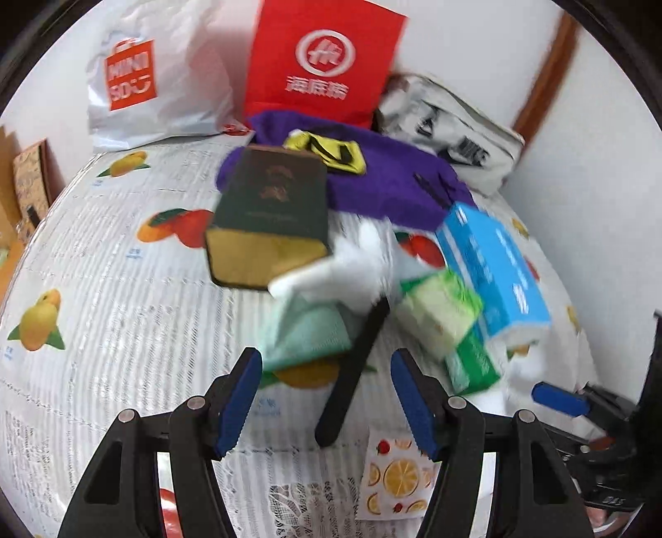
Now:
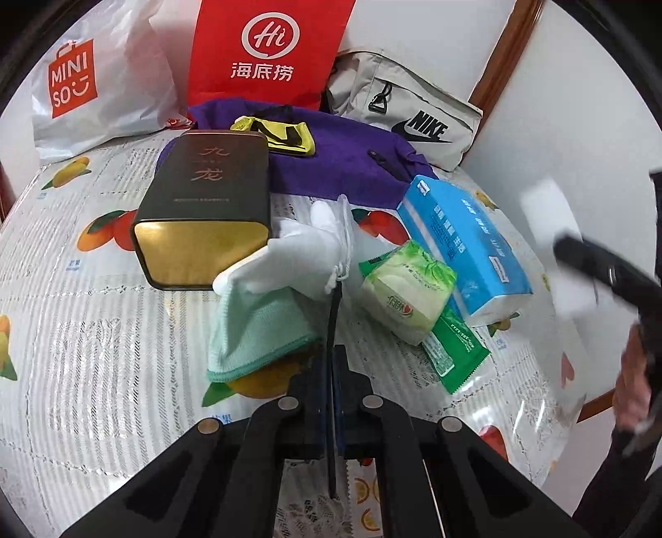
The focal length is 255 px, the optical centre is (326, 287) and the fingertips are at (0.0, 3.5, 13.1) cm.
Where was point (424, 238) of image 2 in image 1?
[457, 262]
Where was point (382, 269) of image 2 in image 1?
[420, 291]
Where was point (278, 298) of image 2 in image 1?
[325, 307]
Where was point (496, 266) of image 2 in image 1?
[519, 297]
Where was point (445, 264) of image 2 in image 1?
[475, 291]
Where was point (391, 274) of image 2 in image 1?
[428, 296]
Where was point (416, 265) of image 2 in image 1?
[450, 290]
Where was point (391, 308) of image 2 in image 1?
[425, 325]
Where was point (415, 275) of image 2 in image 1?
[448, 299]
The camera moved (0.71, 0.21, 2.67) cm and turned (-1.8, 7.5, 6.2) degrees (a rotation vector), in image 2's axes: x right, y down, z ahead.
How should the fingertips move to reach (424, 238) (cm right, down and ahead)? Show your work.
Match in image 1: (457, 262)
Lens distortion: too large to triangulate
Depth ≈ 24.1 cm
Right of the camera ≈ 9.8 cm
Down from the camera ≈ -5.0 cm
Offset = (right, down, depth) - fingertips = (9.8, -5.0, 24.1) - (0.0, 3.5, 13.1) = (9.8, -8.5, 11.0) cm
If I closed now, would that point be between the fingertips? no
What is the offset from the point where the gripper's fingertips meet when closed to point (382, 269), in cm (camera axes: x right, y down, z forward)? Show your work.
Match in image 1: (420, 291)
Lens distortion: small
With the camera's turn undone = (420, 291) rotated by (1.8, -7.5, -6.2) degrees = (383, 275)
Disparity in y = 275 - 269 = 6 px, too small to triangulate
Depth ≈ 16.8 cm
Right of the camera = (x - centre x) · depth / focal length = (382 - 326) · 16.8 / 255 = 3.7 cm
Down from the camera = (y - centre y) · depth / focal length = (269 - 287) · 16.8 / 255 = -1.2 cm
Offset = (right, down, depth) - fingertips = (3.7, -1.2, 16.8) - (0.0, 3.5, 13.1) = (3.7, -4.7, 3.7) cm
If I closed now, would that point be between the fingertips? no
